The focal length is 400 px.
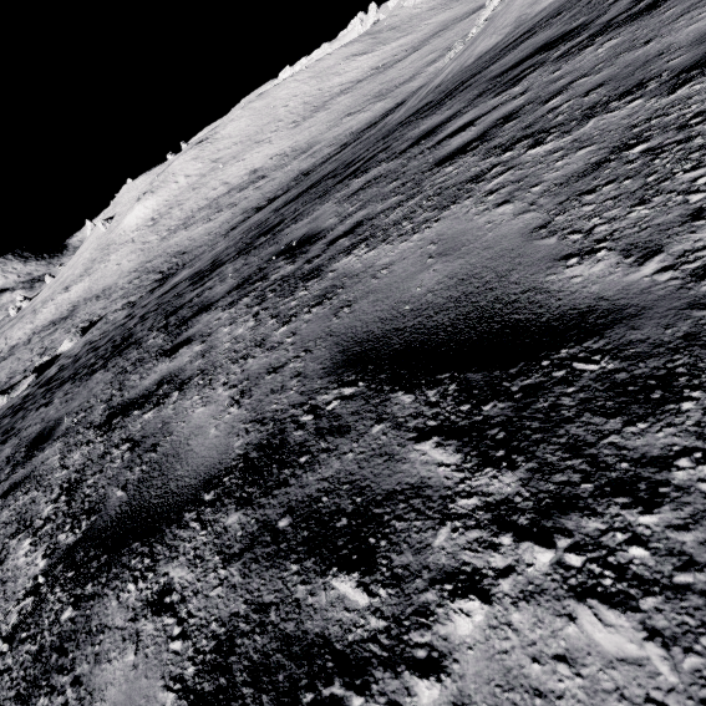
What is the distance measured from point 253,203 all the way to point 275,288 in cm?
3345

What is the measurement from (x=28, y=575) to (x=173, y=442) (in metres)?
0.96

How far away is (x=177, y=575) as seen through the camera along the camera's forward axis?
1.42 meters

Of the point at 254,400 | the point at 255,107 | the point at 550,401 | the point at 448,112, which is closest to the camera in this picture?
the point at 550,401

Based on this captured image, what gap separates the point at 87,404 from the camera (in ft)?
17.0

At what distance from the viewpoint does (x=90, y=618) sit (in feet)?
5.05

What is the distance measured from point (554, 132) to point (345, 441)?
2.53 metres

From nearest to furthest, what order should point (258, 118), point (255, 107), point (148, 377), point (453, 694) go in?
point (453, 694), point (148, 377), point (258, 118), point (255, 107)

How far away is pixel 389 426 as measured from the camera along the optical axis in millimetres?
1360

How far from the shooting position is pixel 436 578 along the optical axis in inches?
34.6

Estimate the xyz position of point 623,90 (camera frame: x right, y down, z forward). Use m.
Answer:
(1.70, -1.65, 2.44)

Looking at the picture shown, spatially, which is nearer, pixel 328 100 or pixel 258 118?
pixel 328 100

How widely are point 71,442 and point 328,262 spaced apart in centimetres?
312

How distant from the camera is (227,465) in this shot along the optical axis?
1820mm

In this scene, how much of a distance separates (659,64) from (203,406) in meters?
3.58

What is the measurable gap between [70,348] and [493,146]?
3319cm

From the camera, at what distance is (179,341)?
478 centimetres

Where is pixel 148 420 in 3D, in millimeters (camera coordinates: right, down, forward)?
(-1549, 509, 3068)

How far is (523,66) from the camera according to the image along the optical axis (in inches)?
198

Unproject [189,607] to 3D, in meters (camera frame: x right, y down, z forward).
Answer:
(-0.51, 0.79, 1.27)

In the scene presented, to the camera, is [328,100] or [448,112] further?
[328,100]

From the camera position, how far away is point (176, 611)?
4.22 feet

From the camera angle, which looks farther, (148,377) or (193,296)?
(193,296)
